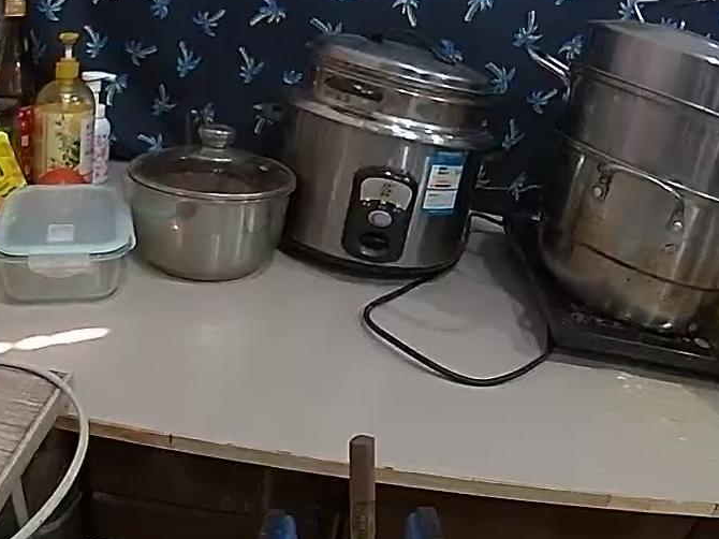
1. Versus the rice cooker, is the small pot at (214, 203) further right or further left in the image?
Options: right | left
left
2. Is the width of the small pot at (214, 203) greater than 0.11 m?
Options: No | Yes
Yes
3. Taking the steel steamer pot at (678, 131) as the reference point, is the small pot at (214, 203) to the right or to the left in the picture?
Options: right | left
left
